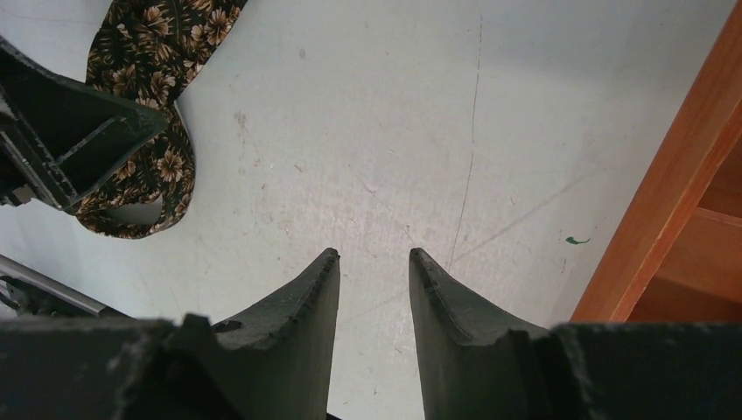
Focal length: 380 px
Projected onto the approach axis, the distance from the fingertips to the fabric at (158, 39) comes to 16.1 cm.
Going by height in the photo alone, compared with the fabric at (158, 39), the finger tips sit lower.
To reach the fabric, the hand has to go left.
